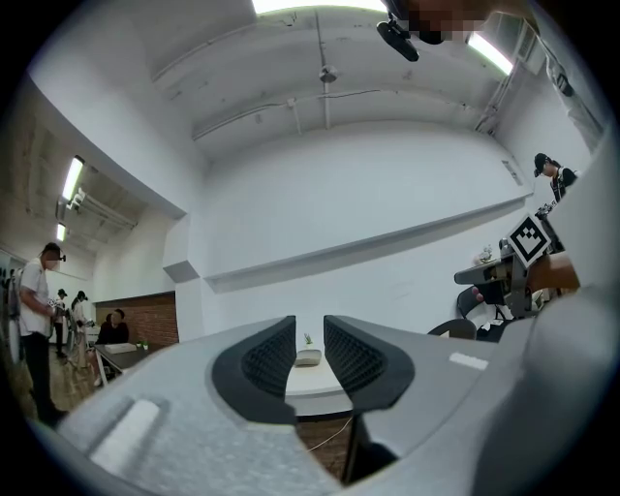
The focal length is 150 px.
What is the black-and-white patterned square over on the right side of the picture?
It's a printed square marker, like the tags cameras use for tracking.
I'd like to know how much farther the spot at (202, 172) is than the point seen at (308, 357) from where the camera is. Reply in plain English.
The gap is 3 feet.
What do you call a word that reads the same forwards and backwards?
A word that reads the same both ways is called a palindrome.
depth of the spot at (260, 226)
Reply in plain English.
Maybe 4 feet.
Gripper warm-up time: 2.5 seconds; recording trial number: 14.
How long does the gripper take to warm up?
The gripper takes 2.5 seconds to warm up.
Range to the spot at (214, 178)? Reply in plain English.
Depth: 5 feet.
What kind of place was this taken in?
A large white-walled indoor workspace
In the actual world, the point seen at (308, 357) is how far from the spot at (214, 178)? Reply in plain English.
About 7 feet, straight-line.
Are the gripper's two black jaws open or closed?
Open
